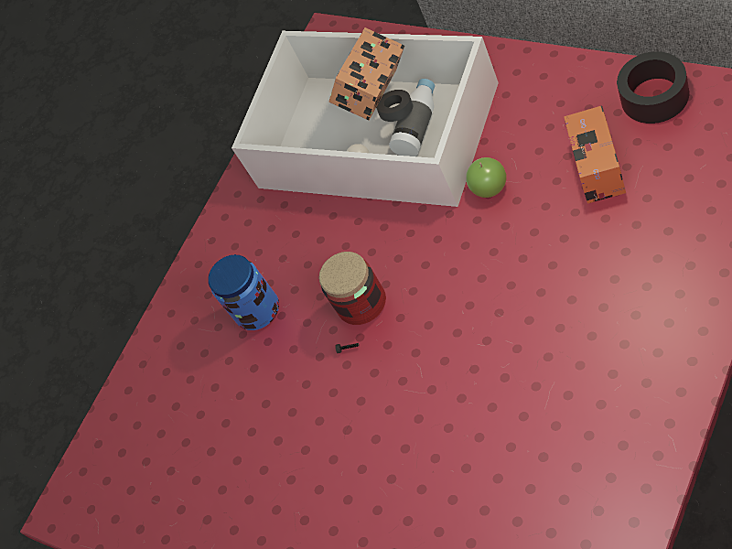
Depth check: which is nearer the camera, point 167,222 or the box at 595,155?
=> The box at 595,155.
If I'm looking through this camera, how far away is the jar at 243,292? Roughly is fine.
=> Approximately 1.9 m.
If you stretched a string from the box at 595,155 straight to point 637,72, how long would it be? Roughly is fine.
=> Approximately 0.2 m.
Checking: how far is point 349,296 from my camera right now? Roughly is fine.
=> Approximately 1.9 m.
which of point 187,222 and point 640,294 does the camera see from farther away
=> Point 187,222.
